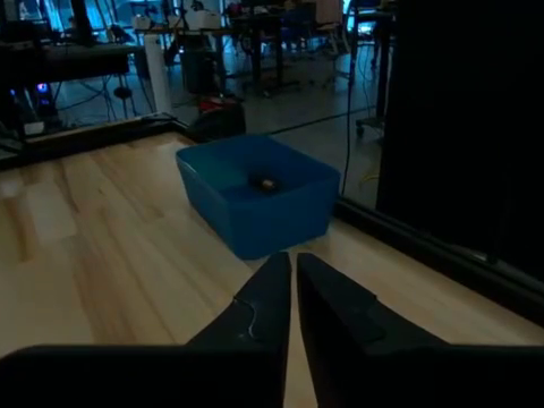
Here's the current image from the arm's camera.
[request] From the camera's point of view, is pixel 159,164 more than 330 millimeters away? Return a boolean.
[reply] True
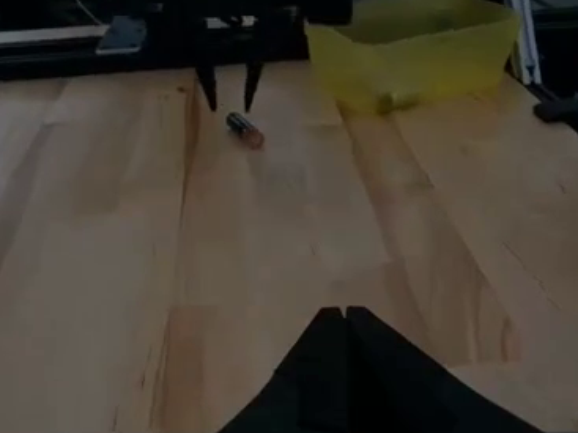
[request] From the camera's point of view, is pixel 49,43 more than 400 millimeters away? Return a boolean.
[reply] True
